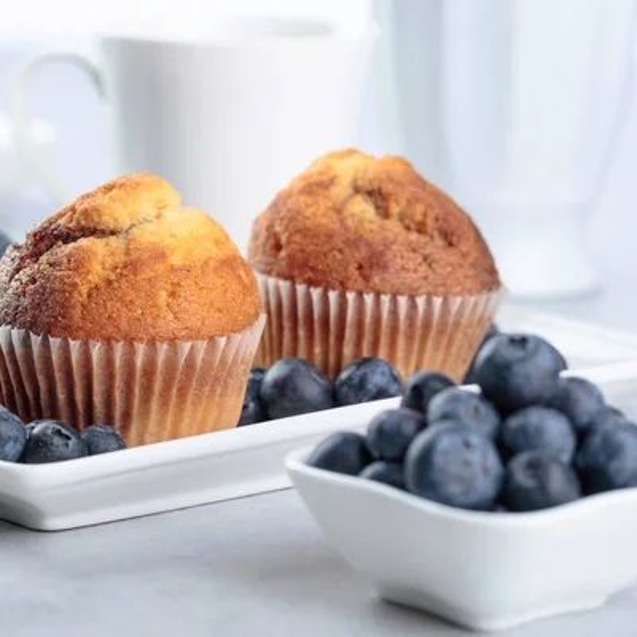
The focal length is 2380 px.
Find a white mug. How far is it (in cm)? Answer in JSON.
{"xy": [220, 107], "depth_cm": 73.2}
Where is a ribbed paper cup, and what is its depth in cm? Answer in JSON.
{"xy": [121, 381], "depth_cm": 60.6}
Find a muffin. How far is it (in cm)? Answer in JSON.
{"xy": [121, 317], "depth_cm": 60.3}
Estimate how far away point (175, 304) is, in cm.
60.7
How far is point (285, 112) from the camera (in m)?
0.731
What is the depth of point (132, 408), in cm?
60.9
